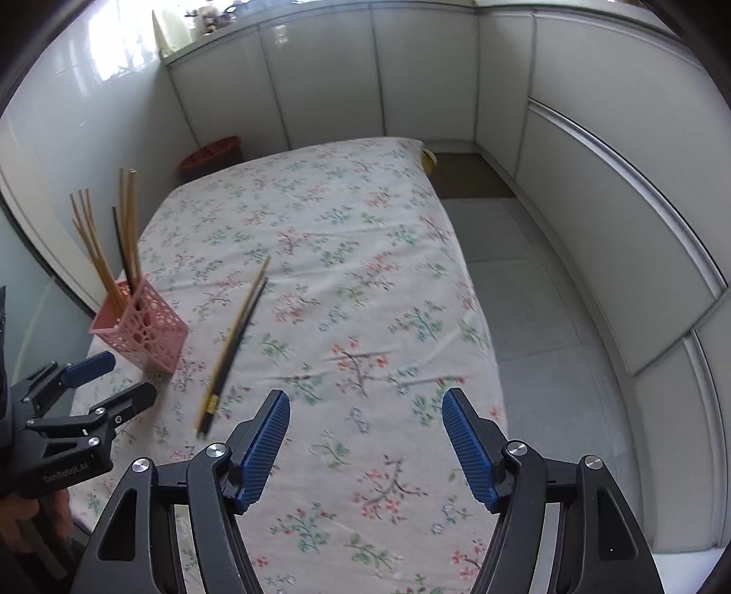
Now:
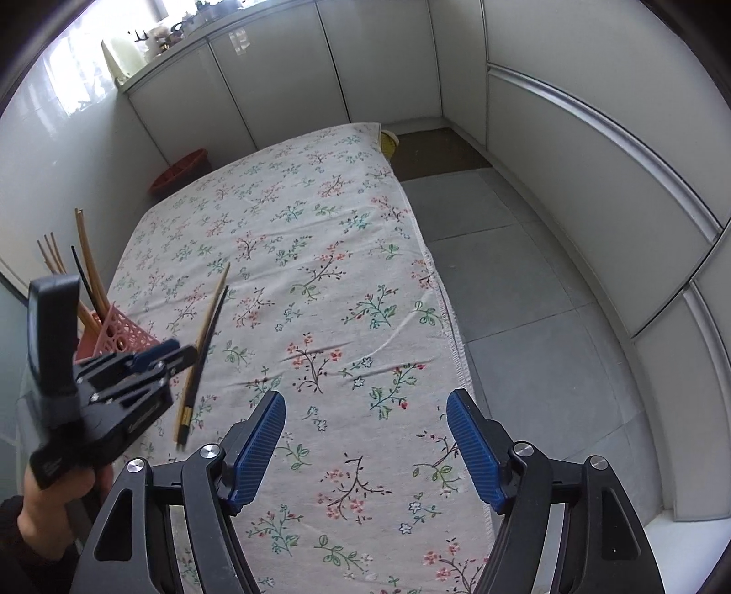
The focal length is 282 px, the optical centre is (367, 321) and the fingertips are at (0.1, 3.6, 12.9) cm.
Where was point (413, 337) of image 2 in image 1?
[456, 353]
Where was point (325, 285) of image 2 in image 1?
[373, 293]
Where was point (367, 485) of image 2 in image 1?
[405, 486]
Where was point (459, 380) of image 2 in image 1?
[494, 397]
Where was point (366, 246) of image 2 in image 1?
[414, 262]
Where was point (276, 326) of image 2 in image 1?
[320, 326]
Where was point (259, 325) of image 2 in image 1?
[302, 322]
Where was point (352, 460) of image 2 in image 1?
[392, 462]
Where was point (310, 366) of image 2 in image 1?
[355, 369]
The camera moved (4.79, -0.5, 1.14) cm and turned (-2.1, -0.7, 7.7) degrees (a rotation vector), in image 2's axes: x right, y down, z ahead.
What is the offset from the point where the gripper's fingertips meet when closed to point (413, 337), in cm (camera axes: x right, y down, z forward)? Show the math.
In image 1: (456, 353)
Lens distortion: too large to triangulate
Depth ≈ 23.4 cm
Right of the camera = (x - centre x) × depth / focal length = (413 - 367) × 23.4 / 282 = 3.8 cm
Down from the camera = (y - centre y) × depth / focal length = (337 - 321) × 23.4 / 282 = 1.3 cm
From the fingertips = (right, down, depth) - fingertips = (3.8, 1.3, 23.4) - (0.1, 3.6, 12.9) = (3.7, -2.3, 10.5) cm
If I closed now, would that point be between the fingertips? no
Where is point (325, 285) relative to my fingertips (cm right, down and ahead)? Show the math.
In image 1: (373, 293)
Lens distortion: small
Without the rotation = (373, 293) rotated by (2.1, 0.7, -7.7) degrees = (372, 282)
Parallax in x = 372 - 325 = 47 px
Pixels from centre = 372 - 367 = 5 px
Depth = (focal length × move right - pixels from centre × move ahead) / parallax = (282 × 4.79 - 5 × 1.14) / 47 = (1350.78 - 5.7) / 47 = 1345.08 / 47 = 28.6 cm
Right of the camera = (x - centre x) × depth / focal length = (325 - 367) × 28.6 / 282 = -4.3 cm
Down from the camera = (y - centre y) × depth / focal length = (285 - 321) × 28.6 / 282 = -3.7 cm
From the fingertips = (right, down, depth) - fingertips = (-4.3, -3.7, 28.6) - (0.1, 3.6, 12.9) = (-4.4, -7.3, 15.7) cm
If I closed now, would that point be between the fingertips? no
